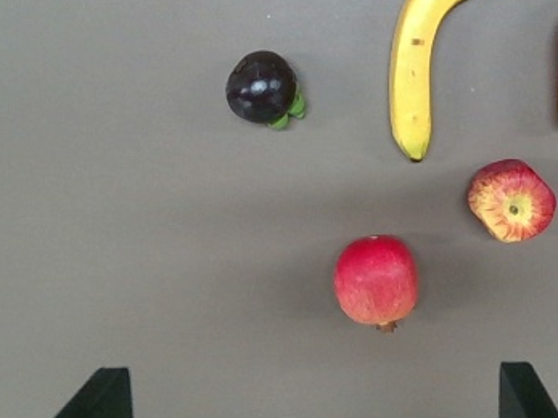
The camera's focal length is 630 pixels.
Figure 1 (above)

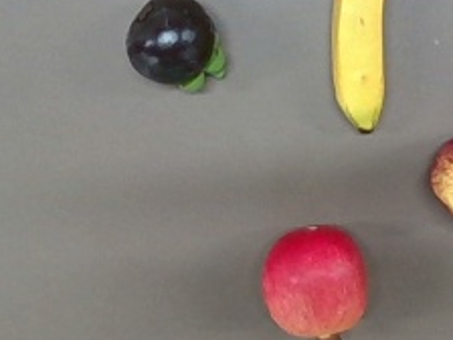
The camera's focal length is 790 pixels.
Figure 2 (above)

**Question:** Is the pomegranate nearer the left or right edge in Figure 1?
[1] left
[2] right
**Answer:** 2

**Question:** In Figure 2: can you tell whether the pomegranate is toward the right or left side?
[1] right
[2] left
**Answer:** 1

